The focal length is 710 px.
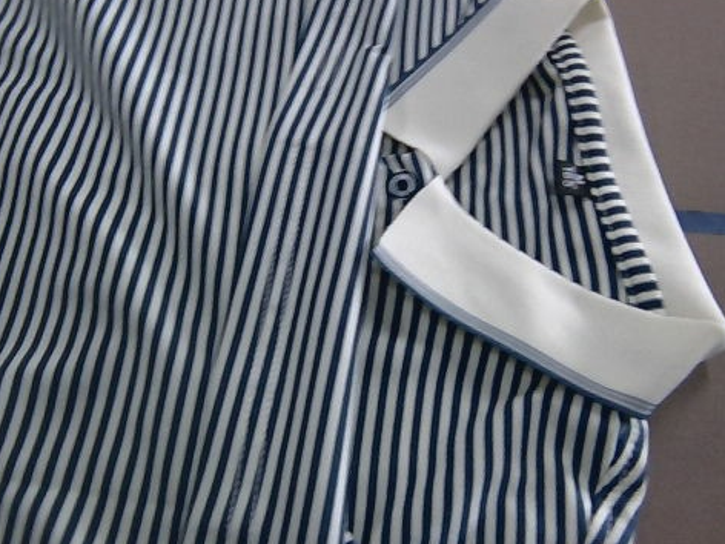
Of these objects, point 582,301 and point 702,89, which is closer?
point 582,301

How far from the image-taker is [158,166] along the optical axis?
267 mm

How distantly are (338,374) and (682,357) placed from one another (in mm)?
112

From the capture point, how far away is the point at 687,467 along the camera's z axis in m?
0.239

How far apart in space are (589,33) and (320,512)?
8.88 inches

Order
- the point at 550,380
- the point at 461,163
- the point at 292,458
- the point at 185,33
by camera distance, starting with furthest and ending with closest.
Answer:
the point at 185,33, the point at 461,163, the point at 550,380, the point at 292,458

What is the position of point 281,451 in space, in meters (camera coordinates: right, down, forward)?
(-0.025, 0.056, 0.223)

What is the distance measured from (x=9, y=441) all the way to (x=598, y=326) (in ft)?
0.649

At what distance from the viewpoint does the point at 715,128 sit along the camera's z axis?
1.002 feet

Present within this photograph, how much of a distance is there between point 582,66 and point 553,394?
0.458ft

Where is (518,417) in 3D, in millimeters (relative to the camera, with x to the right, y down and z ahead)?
(51, 48, 240)

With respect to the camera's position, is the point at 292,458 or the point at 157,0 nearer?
the point at 292,458

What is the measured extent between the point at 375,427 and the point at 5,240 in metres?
0.152

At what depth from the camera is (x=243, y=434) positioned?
8.85 inches

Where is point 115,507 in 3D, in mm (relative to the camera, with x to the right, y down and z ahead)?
(-77, 74, 219)

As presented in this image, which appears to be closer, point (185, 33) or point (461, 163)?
point (461, 163)

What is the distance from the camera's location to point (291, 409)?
0.229 m

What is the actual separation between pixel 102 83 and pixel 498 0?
0.575ft

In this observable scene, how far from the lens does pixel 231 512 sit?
0.707 feet

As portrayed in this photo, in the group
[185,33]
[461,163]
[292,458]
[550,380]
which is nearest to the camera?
[292,458]

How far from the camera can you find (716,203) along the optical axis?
0.288 meters

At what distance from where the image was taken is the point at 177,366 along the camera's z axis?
236mm

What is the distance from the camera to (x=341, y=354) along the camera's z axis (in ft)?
0.779
